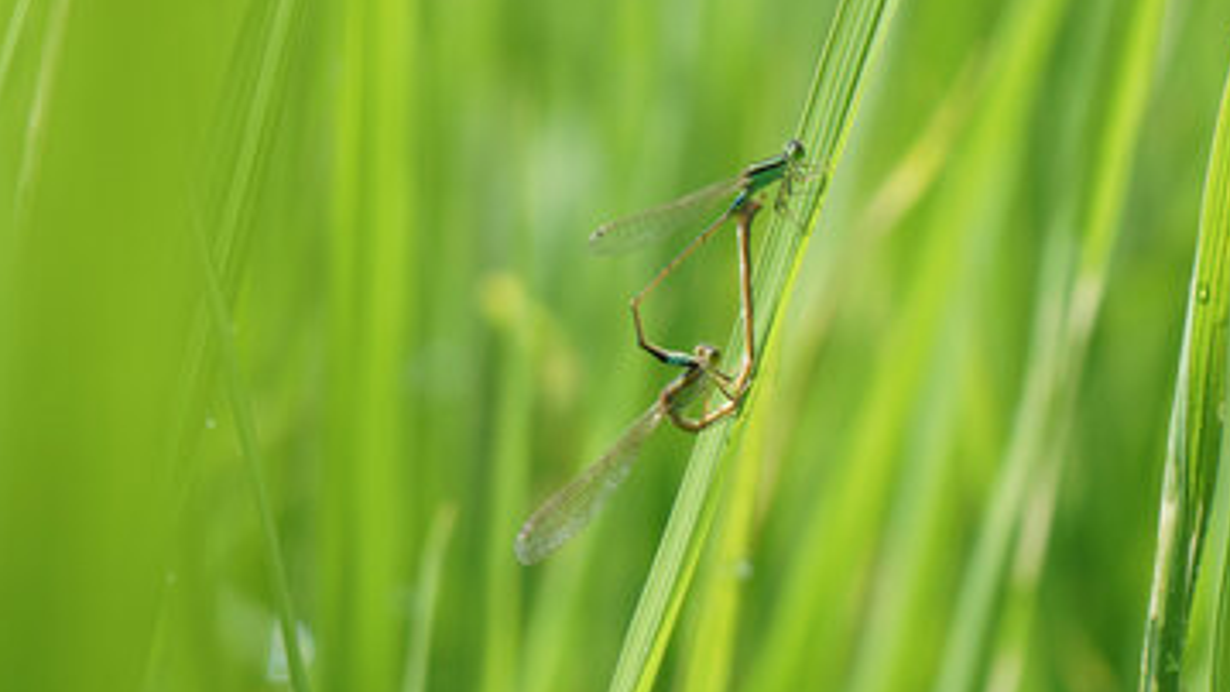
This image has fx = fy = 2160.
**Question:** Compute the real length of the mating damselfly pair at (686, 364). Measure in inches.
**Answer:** My estimate is 2 inches.

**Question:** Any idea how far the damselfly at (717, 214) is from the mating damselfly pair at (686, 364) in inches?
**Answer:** That's roughly 1 inch.

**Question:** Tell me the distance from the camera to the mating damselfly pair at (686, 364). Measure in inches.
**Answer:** The mating damselfly pair at (686, 364) sits about 8 inches away.

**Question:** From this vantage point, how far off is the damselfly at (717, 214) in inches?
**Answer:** 8 inches or so.

